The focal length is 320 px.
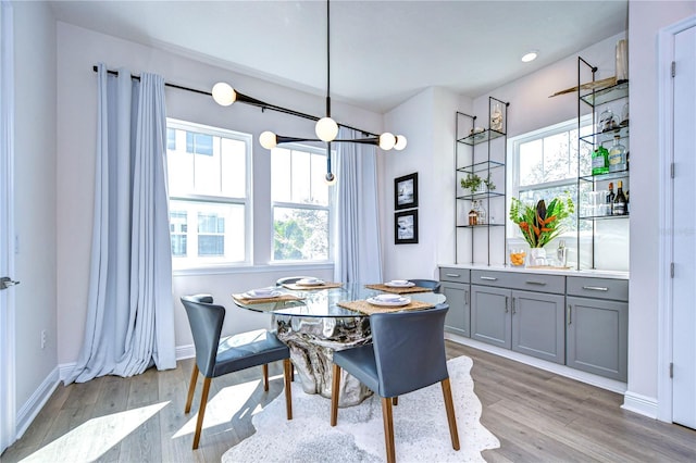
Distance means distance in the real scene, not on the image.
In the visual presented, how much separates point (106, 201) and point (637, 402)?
4.20m

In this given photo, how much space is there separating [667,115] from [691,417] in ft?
6.09

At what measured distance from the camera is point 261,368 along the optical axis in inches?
111

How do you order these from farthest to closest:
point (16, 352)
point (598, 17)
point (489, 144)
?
point (489, 144)
point (598, 17)
point (16, 352)

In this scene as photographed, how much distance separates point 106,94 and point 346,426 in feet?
10.5

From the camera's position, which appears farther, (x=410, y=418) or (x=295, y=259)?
(x=295, y=259)

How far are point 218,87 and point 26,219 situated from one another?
5.00 feet

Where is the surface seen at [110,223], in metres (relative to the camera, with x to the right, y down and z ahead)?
(-2.05, -0.07, 2.79)

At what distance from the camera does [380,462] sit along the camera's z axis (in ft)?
5.28

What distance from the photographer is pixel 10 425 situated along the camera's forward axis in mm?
1763

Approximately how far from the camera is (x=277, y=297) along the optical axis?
212 cm

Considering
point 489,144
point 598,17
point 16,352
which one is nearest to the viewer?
point 16,352

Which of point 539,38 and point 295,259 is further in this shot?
point 295,259

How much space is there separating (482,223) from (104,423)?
12.3ft

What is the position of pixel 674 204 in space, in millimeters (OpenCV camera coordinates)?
(2034, -166, 2016)

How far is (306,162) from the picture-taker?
159 inches

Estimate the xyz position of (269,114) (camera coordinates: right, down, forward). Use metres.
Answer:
(-0.89, -1.32, 3.65)

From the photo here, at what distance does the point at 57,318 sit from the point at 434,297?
9.84 ft

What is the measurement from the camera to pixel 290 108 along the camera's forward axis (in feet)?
12.5

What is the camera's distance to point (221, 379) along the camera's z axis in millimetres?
2623

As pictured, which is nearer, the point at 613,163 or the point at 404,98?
the point at 613,163

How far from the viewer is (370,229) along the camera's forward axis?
4.32 meters

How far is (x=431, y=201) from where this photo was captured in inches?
151
